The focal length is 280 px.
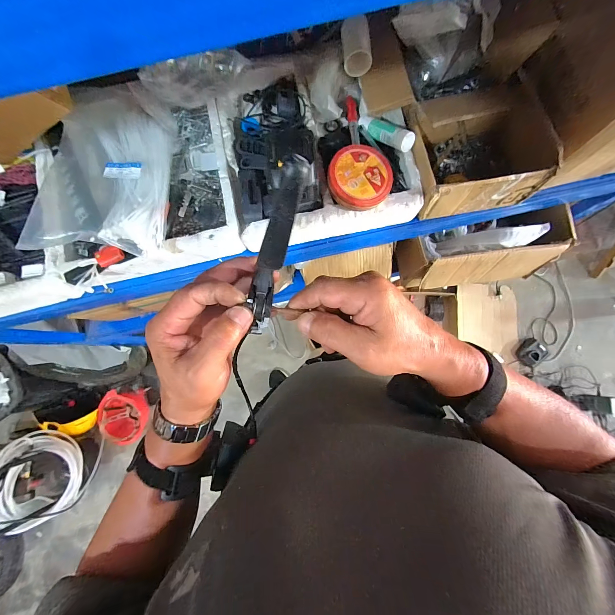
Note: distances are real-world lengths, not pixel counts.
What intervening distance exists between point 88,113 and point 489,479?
0.751m

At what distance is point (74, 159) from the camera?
0.474 metres

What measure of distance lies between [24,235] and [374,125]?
0.551 m

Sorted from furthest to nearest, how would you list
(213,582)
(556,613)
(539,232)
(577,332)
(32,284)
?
(577,332)
(539,232)
(32,284)
(213,582)
(556,613)

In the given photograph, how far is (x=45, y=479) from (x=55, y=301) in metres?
0.952

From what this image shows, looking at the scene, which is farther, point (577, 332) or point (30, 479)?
point (577, 332)

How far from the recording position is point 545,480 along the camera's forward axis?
235mm

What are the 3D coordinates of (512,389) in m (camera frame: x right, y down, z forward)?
(0.184, 0.073, 0.252)

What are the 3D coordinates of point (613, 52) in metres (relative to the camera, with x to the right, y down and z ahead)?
(0.367, -0.305, 0.336)

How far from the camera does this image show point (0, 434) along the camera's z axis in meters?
1.267

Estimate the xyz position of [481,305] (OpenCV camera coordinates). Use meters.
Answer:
(0.818, -0.011, 1.317)

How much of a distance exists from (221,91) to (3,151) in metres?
0.396

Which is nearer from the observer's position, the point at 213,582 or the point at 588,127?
the point at 213,582

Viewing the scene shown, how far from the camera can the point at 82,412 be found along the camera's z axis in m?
1.270

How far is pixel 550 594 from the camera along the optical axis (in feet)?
0.432

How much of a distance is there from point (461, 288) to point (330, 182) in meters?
1.108

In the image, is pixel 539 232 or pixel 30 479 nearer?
pixel 539 232

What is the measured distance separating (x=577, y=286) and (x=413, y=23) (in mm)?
1469

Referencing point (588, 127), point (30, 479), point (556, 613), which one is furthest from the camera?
point (30, 479)

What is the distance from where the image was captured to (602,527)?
0.624 feet

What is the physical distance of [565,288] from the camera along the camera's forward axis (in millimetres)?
1323

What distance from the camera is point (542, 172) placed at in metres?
0.423

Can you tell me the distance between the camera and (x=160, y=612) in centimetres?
16.9
